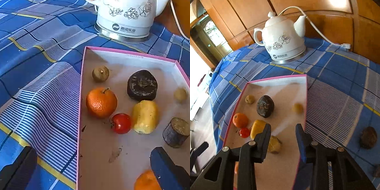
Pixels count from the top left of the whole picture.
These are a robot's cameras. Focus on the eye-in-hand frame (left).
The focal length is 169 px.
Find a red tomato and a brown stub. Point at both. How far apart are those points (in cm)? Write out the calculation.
Red tomato: pixel (121, 123), depth ≈ 19.4 cm
Brown stub: pixel (177, 132), depth ≈ 18.7 cm
Gap across the image ≈ 7.1 cm
Depth gap = 19.4 - 18.7 = 0.7 cm
Total distance = √(gap across the image² + depth gap²) = √(7.1² + 0.7²) = 7.1 cm
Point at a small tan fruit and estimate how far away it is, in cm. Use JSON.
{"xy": [180, 94], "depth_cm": 24.5}
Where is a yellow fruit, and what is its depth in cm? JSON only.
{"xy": [145, 116], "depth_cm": 20.2}
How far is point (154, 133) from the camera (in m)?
0.215
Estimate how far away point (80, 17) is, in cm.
44.7
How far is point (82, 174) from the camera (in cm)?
16.7
